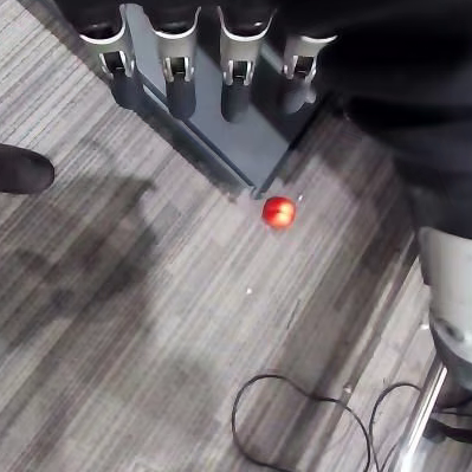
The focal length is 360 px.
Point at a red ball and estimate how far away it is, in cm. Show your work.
Location: (277, 208)
Edge pixels: (263, 212), (295, 212)
Apparent size = 295 - 263 = 32 px
Actual size ≈ 6.3 cm
Depth = focal length × actual size / apparent size = 360 × 6.3 / 32 = 70.9 cm
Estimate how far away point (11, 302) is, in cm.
56.7
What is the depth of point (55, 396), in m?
0.588
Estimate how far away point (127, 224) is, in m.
0.640
